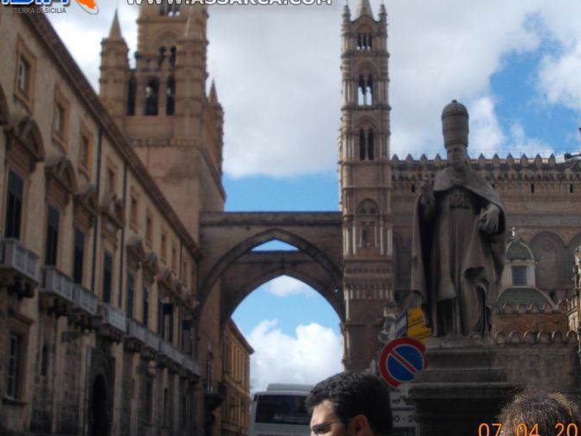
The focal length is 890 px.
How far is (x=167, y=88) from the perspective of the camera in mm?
51049

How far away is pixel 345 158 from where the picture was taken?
48901 mm

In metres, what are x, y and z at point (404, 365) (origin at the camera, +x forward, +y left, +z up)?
(9.42, -1.20, -1.57)

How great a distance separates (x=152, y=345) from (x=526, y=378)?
61.8ft

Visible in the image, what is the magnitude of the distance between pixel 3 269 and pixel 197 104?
31695 mm

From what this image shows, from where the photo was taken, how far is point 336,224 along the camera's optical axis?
164ft

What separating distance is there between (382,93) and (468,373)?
42995mm

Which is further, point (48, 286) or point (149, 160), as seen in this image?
point (149, 160)

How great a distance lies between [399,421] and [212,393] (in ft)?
133

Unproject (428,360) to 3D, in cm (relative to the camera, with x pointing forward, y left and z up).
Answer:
(849, -132, -136)

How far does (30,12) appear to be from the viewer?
21.6 m

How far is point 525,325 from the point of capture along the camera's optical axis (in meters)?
46.5

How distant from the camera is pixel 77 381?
1010 inches

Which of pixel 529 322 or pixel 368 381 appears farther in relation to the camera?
pixel 529 322

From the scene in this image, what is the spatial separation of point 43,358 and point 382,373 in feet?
49.1

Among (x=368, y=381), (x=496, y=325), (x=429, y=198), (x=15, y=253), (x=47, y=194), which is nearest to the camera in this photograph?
(x=368, y=381)

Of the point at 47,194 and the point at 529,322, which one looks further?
the point at 529,322

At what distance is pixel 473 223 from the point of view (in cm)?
874

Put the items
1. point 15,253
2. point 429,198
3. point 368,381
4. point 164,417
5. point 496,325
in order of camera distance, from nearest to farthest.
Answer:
point 368,381
point 429,198
point 15,253
point 164,417
point 496,325

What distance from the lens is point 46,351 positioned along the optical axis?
23007 mm

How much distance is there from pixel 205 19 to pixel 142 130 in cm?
842

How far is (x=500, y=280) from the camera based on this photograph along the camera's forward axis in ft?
29.6

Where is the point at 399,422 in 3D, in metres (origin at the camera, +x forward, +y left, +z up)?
(11.24, -1.38, -2.59)
